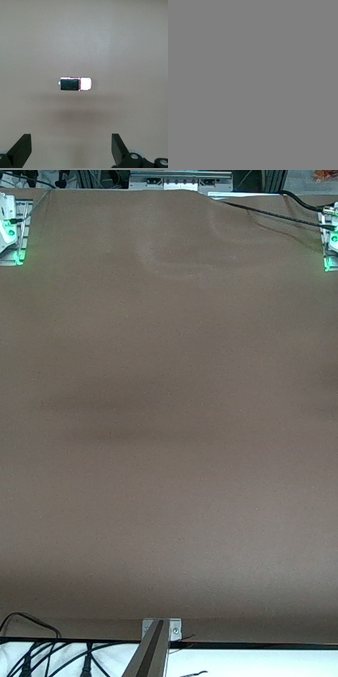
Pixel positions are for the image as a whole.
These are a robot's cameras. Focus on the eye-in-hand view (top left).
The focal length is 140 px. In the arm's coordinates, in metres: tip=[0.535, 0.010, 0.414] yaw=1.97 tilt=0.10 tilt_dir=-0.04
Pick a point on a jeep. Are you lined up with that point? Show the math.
Jeep: pixel (76, 84)
Spot straight below the gripper: (81, 83)
Offset right in the image ≈ -0.021 m
Offset up in the image ≈ -0.002 m
Image right, in the arm's axes = (cos(yaw), sin(yaw)) = (cos(1.97), sin(1.97)) = (-0.389, 0.921)
Image up, in the arm's axes = (-sin(yaw), cos(yaw)) = (-0.921, -0.389)
Move = offset right × image right + offset up × image up = -0.021 × (-0.389, 0.921) + (-0.002) × (-0.921, -0.389) = (0.010, -0.019) m
Goal = tip + move = (0.535, 0.010) + (0.010, -0.019) = (0.545, -0.009) m
Distance to move = √(0.010² + (-0.019)²) = 0.021 m
Lined up (within 0.02 m)? 0.021 ≥ 0.02, so no
